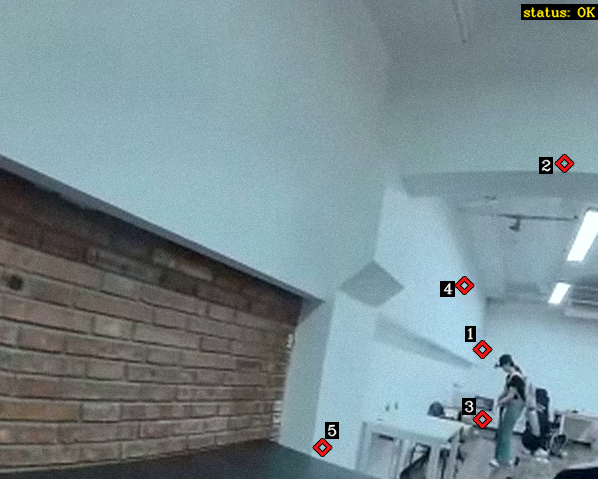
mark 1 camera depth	4.36 meters
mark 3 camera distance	3.19 meters
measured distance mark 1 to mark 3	1.49 meters
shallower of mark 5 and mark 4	mark 5
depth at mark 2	1.05 meters
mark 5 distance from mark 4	3.20 meters
